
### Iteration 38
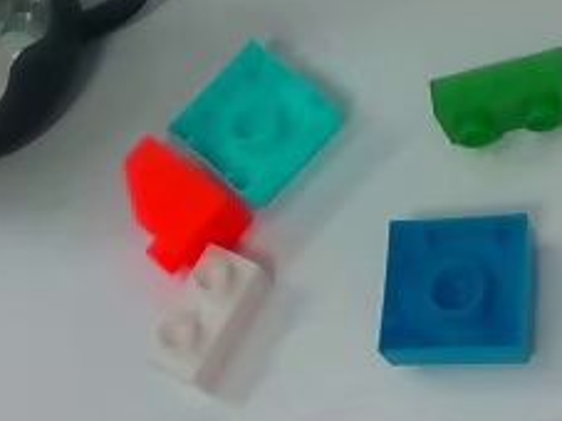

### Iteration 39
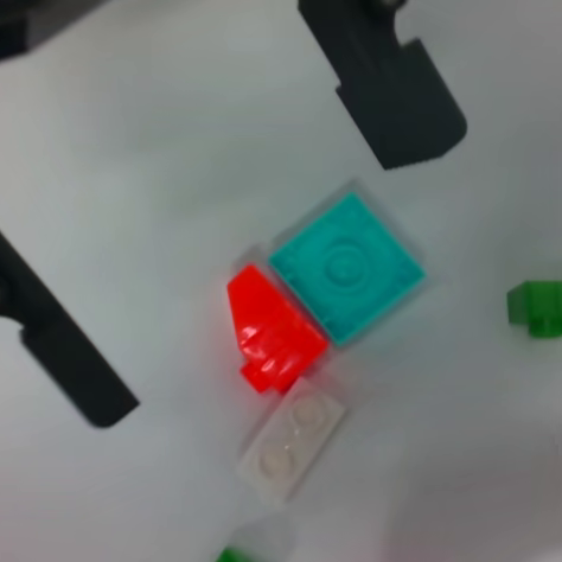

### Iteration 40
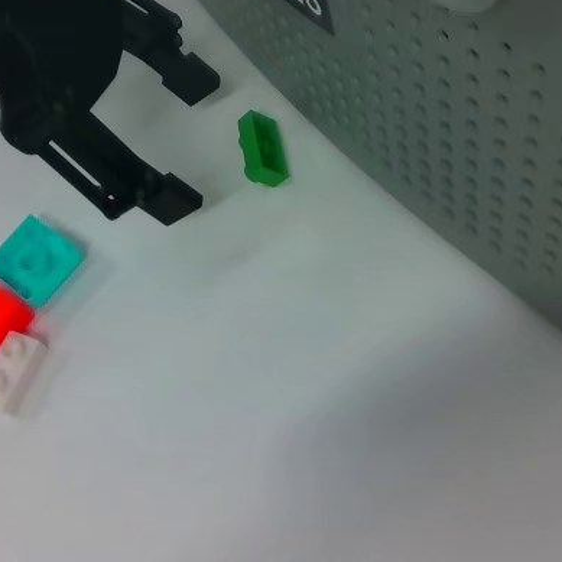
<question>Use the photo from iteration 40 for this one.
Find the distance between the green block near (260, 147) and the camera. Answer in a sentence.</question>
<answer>The green block near (260, 147) appears at a camera distance of 37.0 cm.</answer>

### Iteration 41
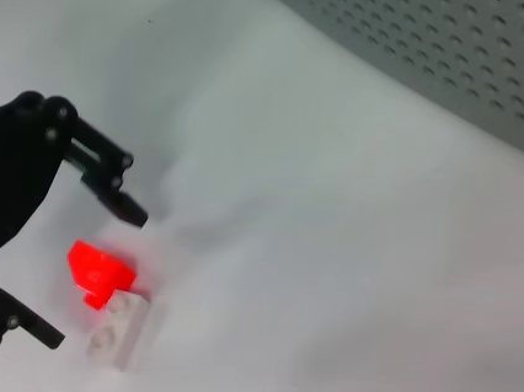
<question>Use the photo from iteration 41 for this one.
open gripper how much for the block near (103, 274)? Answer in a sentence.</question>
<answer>A grasp on the block near (103, 274) requires a jaw opening of about 1.9 cm.</answer>
